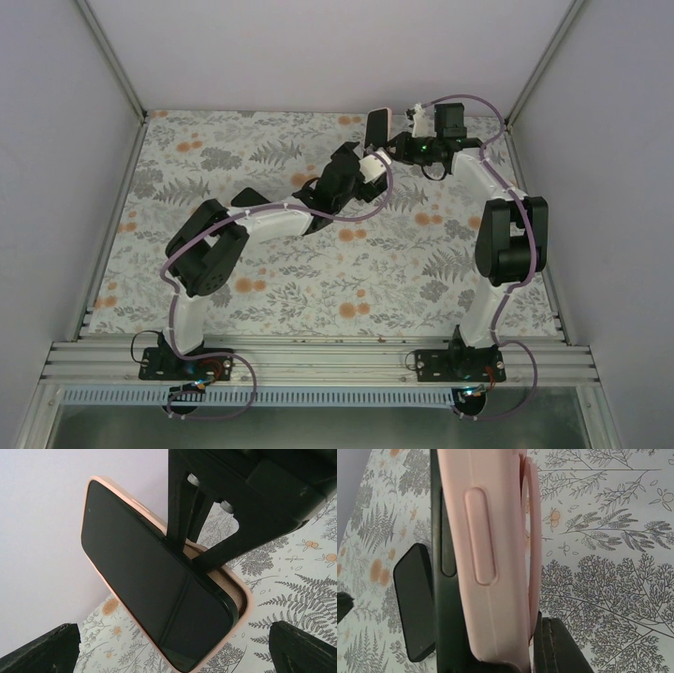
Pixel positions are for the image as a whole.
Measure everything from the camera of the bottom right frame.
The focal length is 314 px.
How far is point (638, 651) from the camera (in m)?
0.230
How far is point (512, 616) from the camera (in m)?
0.060
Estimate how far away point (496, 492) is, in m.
0.052
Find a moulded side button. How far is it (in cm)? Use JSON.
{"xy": [479, 535], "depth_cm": 5.4}
